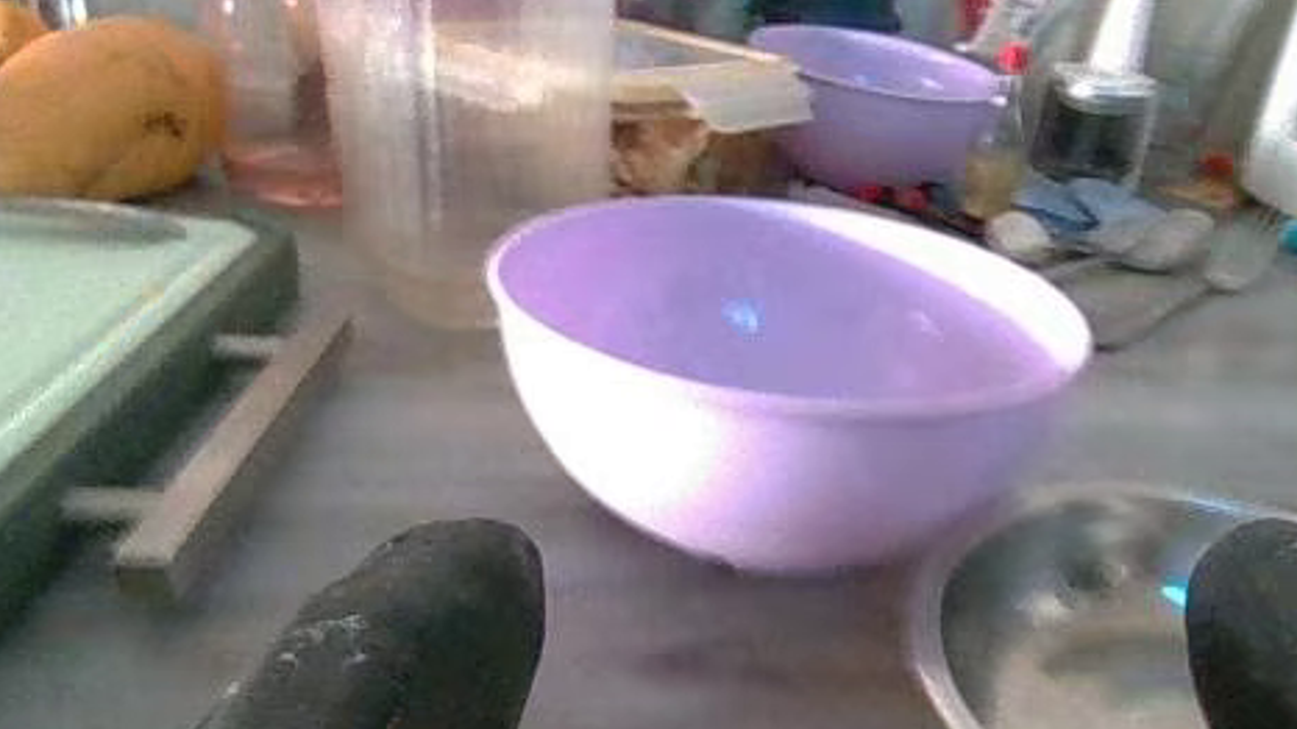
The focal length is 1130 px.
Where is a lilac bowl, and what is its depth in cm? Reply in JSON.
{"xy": [780, 371], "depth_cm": 31.0}
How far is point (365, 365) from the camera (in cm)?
33.9
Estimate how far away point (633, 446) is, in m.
0.23
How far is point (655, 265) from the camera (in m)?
0.31
